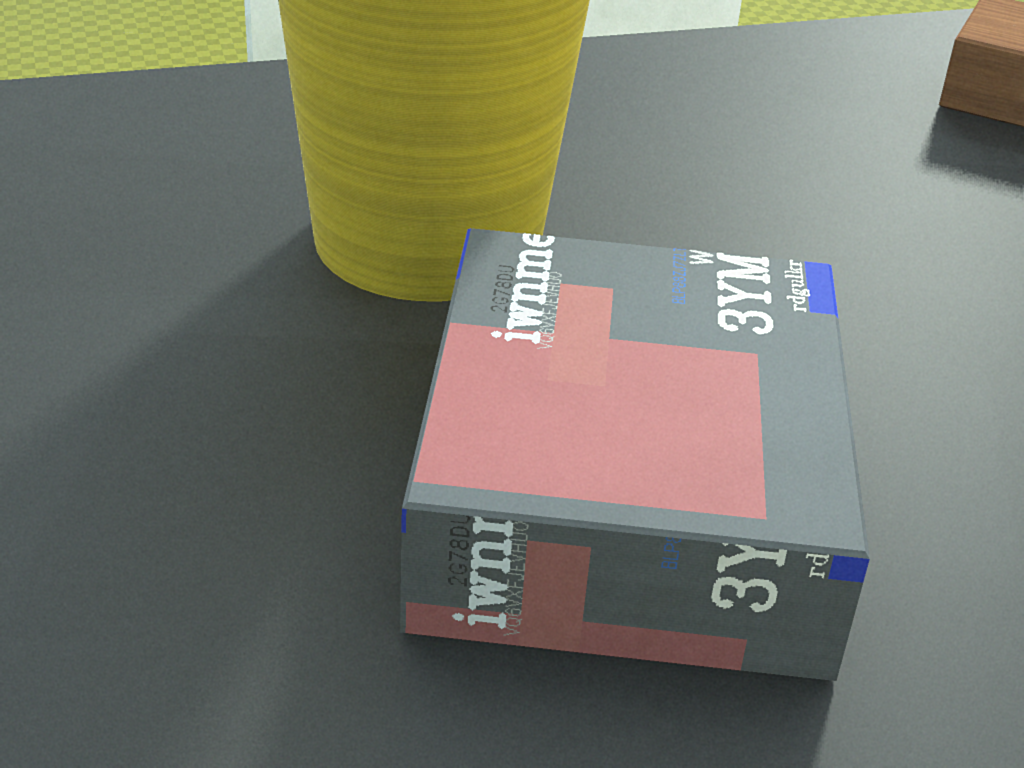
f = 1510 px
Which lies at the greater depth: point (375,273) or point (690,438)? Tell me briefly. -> Point (375,273) is further.
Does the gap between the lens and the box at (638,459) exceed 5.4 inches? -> Yes.
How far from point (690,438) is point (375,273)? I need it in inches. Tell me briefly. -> approx 4.0 inches
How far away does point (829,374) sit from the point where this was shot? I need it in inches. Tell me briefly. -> About 10.5 inches from the camera.
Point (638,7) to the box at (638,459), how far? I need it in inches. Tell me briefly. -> They're about 61.5 inches apart.
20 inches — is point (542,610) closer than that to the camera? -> Yes.
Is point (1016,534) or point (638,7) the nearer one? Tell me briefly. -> Point (1016,534) is closest.
